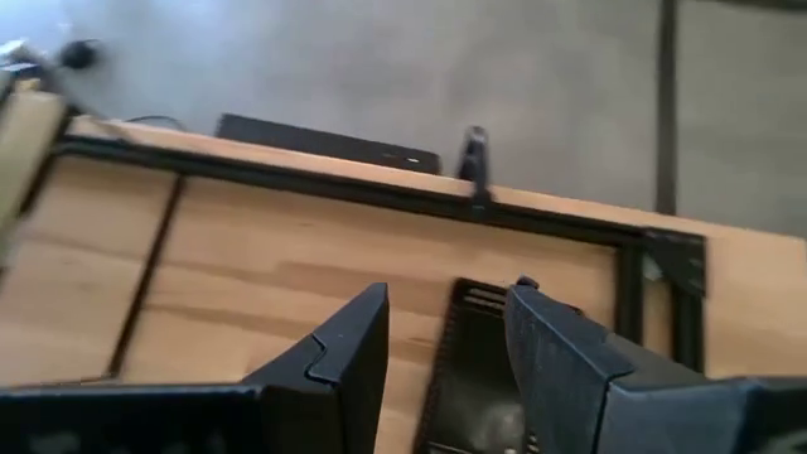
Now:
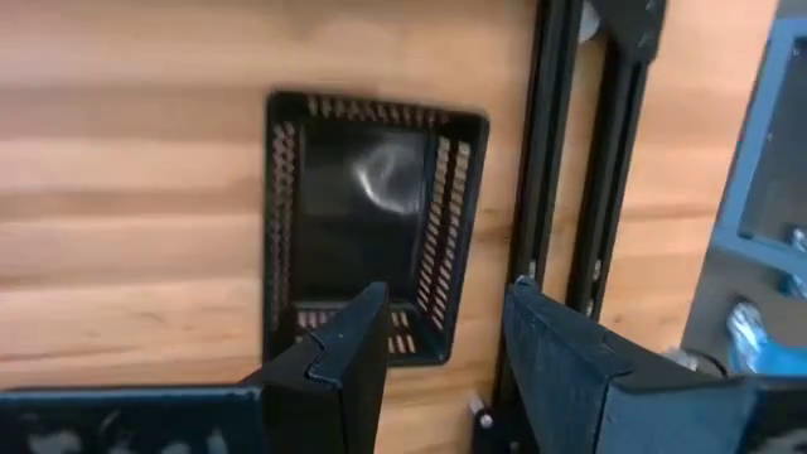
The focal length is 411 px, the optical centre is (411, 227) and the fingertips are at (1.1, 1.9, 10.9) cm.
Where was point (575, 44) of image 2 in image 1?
[643, 280]
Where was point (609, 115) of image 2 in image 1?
[680, 332]
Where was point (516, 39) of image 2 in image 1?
[601, 276]
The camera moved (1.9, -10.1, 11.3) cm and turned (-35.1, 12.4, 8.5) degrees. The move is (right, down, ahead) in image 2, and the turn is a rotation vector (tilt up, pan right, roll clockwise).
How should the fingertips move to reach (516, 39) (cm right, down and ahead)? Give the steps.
In image 1: (601, 276)
Lens distortion: small
With the camera's turn undone = (601, 276) rotated by (35.1, -12.4, -8.5) degrees = (503, -14)
Shift in y = -14 - 39 = -53 px
Pixels from centre = -14 - 227 = -241 px
Depth = (focal length * move down - pixels from centre * move ahead) / shift = (411 * (-10.1) - (-241) * 11.3) / (-53) = (-4151.1 - (-2723.3)) / (-53) = -1427.8 / (-53) = 26.9 cm
Right of the camera = (x - centre x) * depth / focal length = (516 - 411) * 26.9 / 411 = 6.9 cm
Down from the camera = (y - centre y) * depth / focal length = (39 - 227) * 26.9 / 411 = -12.3 cm
Offset = (right, down, depth) - fingertips = (6.9, -12.3, 26.9) - (1.1, 1.9, 10.9) = (5.8, -14.2, 16.0) cm
Between the fingers? no
